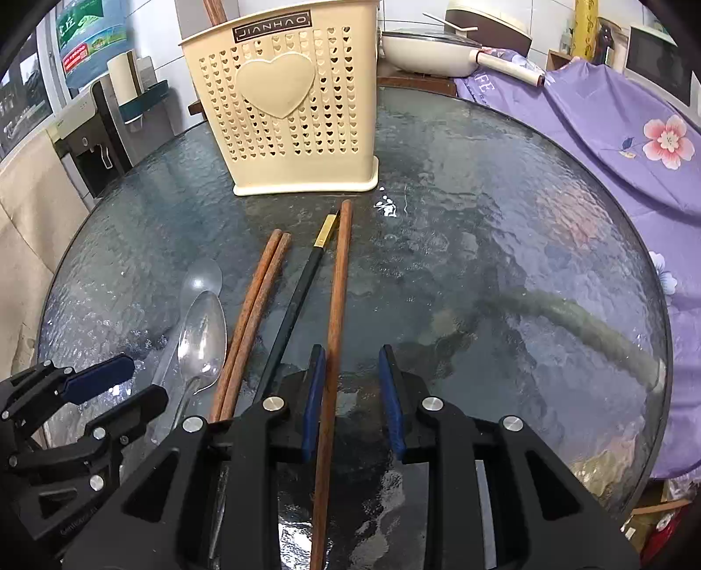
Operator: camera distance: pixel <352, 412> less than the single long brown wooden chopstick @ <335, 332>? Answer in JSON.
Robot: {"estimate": true}
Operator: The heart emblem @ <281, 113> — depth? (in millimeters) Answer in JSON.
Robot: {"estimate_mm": 159}
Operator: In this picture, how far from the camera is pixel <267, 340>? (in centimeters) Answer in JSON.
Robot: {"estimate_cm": 14.3}
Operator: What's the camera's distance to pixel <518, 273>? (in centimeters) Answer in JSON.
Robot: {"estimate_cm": 15.9}
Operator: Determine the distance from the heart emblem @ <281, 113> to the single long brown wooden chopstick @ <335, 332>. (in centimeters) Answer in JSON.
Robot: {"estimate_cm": 15.4}
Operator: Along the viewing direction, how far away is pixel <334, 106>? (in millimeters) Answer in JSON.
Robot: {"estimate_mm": 156}
